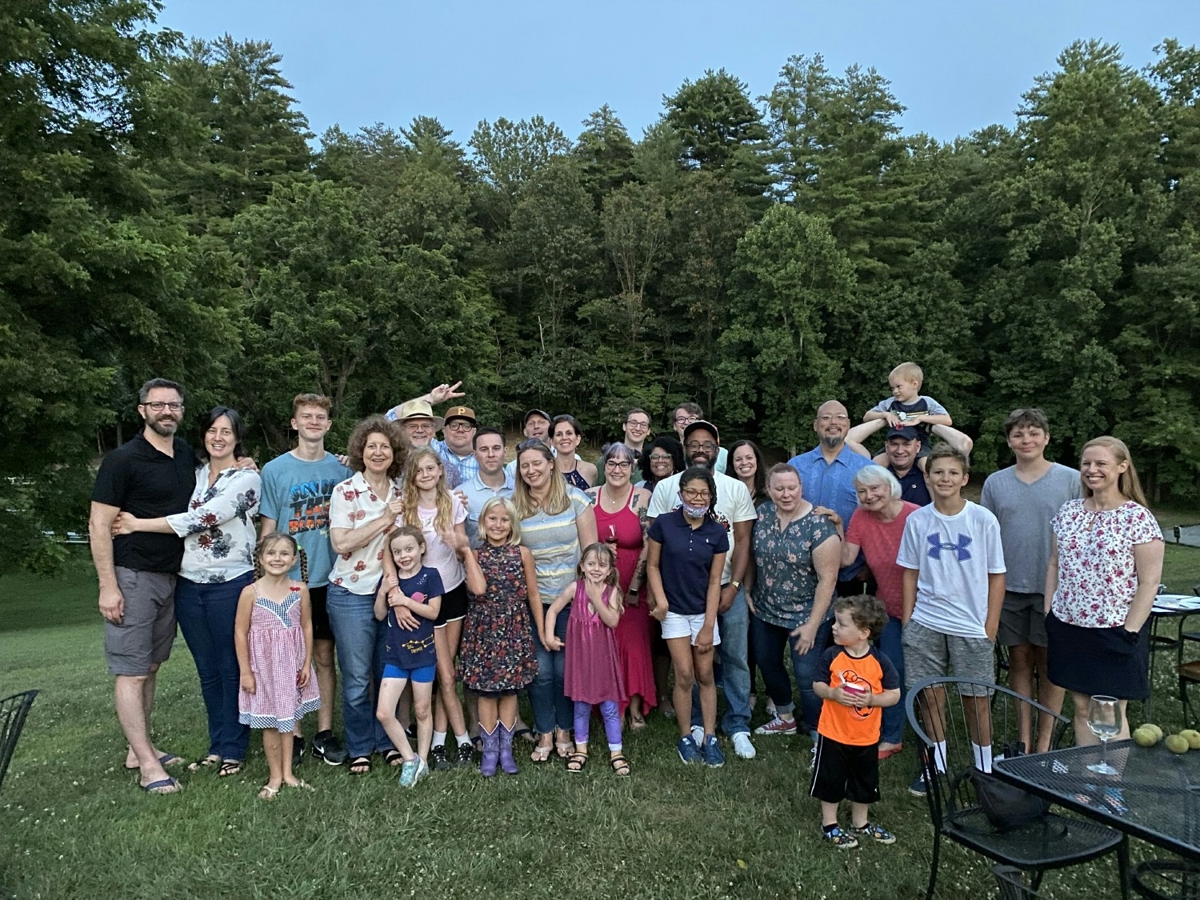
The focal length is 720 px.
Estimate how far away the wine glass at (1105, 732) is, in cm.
262.1
